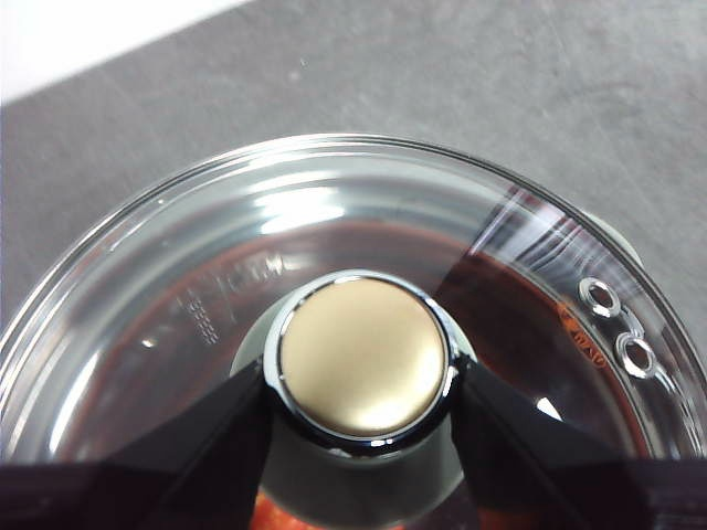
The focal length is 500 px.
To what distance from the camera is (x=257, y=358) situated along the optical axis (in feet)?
0.406

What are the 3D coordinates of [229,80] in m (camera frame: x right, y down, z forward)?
(-0.125, -0.176, 0.476)

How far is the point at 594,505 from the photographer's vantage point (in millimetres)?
64

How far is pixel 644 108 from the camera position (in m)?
0.474

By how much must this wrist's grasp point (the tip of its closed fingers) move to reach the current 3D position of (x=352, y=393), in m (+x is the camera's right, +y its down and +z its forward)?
(-0.002, 0.000, -0.027)

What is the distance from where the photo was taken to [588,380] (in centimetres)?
17.3

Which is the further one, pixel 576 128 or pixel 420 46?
pixel 420 46

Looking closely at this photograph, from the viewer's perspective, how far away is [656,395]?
0.543 feet

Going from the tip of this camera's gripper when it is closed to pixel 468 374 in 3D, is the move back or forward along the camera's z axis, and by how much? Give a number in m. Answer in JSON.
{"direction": "back", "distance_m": 0.020}

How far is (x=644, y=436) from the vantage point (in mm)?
164

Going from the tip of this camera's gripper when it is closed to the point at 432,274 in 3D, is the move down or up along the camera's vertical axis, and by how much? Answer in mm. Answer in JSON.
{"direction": "up", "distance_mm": 23}

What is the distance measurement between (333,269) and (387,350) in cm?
8.7

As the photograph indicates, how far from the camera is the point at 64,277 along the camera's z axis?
0.165 metres

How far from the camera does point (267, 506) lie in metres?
0.125

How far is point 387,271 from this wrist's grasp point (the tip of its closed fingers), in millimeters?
68

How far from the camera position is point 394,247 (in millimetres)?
195

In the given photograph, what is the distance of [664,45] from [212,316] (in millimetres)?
564

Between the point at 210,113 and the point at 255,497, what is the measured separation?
15.91 inches

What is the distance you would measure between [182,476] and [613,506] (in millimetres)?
59

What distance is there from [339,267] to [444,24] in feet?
1.444

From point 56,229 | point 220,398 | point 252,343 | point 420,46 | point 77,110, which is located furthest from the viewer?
point 420,46

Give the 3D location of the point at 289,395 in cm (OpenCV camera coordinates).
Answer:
(-1.5, 2.7, 10.5)

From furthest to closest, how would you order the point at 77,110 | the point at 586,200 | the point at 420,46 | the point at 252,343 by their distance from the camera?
the point at 420,46, the point at 77,110, the point at 586,200, the point at 252,343

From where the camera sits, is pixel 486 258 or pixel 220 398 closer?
pixel 220 398

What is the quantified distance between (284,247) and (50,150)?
0.342 meters

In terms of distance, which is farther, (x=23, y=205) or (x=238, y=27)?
(x=238, y=27)

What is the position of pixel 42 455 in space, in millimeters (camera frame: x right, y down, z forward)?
(-99, 59, 157)
